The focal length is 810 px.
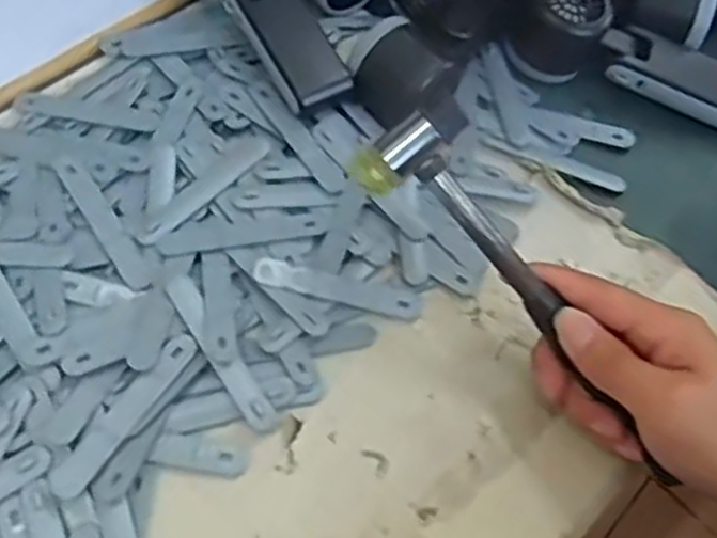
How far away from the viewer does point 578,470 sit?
429 millimetres

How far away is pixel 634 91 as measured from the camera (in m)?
0.525

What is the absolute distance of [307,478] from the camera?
41.8 centimetres

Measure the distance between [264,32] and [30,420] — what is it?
0.845 ft

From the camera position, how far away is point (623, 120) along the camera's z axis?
0.537 metres

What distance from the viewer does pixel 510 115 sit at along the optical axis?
525 millimetres

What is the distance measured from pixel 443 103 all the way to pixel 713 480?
0.878 ft

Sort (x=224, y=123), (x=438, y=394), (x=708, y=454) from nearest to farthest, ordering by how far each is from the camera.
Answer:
(x=708, y=454) < (x=438, y=394) < (x=224, y=123)

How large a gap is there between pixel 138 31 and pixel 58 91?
0.065m

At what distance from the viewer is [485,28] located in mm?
531

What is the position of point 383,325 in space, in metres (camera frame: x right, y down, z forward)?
(0.014, 0.031, 0.456)

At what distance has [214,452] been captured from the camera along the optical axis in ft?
1.360

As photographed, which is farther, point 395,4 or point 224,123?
point 395,4

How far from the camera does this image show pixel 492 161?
507 mm

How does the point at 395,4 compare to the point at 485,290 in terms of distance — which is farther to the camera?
the point at 395,4

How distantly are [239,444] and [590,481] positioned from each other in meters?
0.181

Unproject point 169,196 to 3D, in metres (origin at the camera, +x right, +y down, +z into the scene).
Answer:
(-0.110, -0.043, 0.472)

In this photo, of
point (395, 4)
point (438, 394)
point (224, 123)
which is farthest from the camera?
point (395, 4)

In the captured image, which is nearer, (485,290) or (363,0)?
(485,290)

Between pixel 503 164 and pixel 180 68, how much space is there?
8.51 inches

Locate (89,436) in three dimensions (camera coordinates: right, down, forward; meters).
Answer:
(-0.133, 0.082, 0.408)

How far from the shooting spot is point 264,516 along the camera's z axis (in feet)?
1.344

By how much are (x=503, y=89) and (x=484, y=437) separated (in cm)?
23.4
